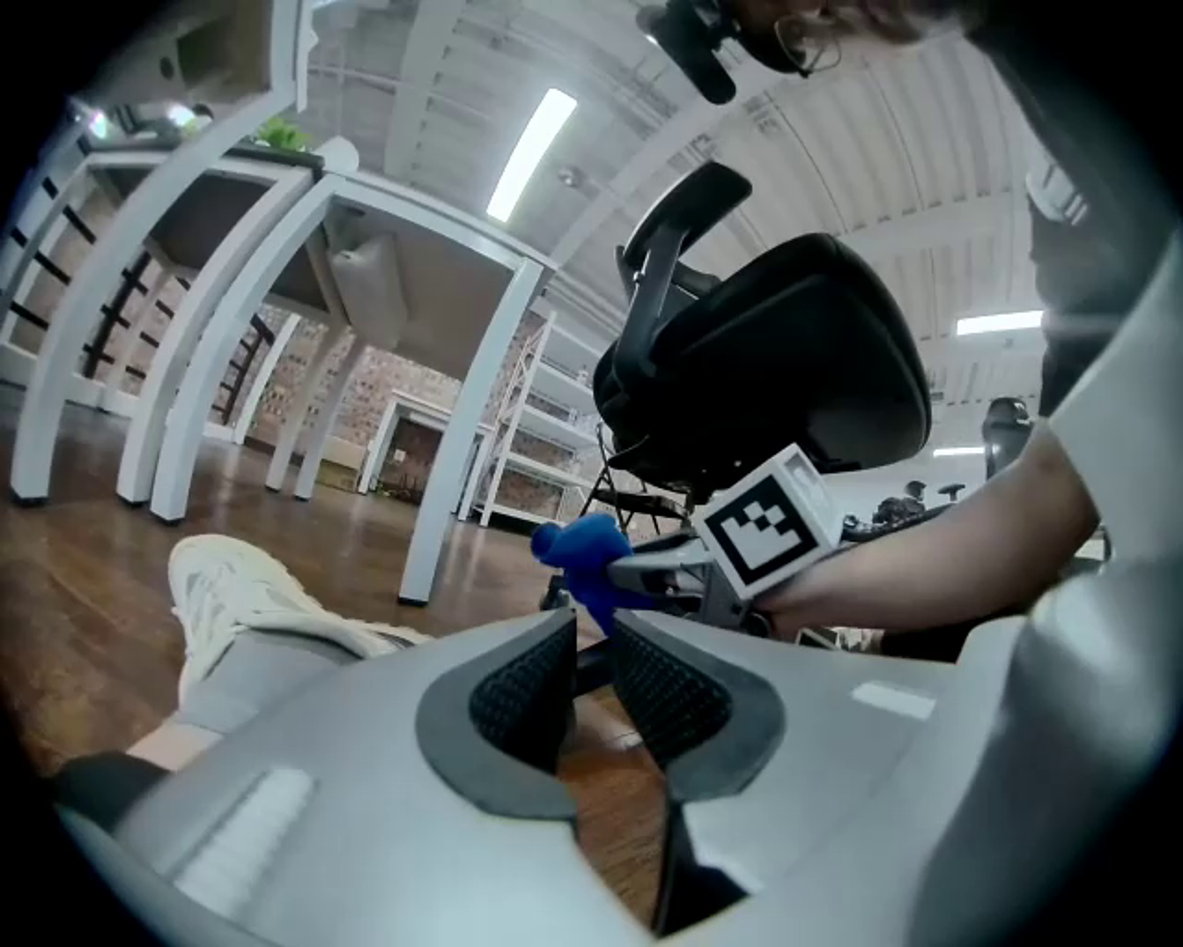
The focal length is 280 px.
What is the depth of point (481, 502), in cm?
231.3
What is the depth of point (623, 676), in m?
0.096
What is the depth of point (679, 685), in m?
0.068
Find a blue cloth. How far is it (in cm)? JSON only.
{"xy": [581, 548], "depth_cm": 26.0}
